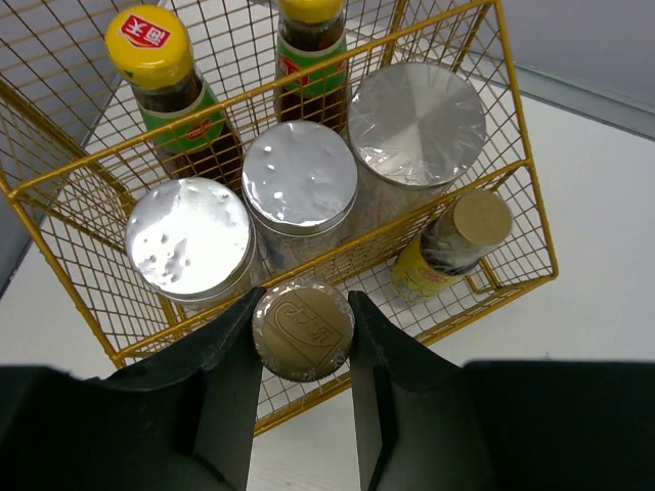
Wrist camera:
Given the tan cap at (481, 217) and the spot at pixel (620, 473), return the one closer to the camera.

The spot at pixel (620, 473)

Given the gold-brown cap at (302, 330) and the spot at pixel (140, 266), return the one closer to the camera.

The gold-brown cap at (302, 330)

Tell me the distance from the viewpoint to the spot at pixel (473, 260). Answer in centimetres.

20.9 centimetres

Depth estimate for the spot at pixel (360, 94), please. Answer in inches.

7.8 inches

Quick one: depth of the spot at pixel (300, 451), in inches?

13.1 inches

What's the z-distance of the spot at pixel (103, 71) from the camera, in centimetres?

42.3 centimetres

